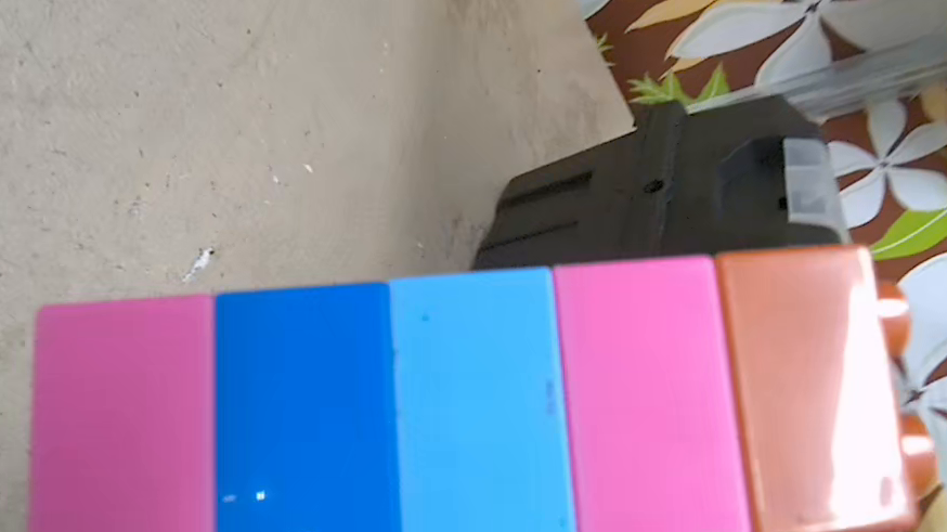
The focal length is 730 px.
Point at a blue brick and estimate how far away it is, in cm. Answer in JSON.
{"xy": [307, 407], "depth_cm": 8.0}
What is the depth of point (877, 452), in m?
0.082
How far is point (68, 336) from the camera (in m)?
0.080
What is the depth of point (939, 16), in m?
0.724
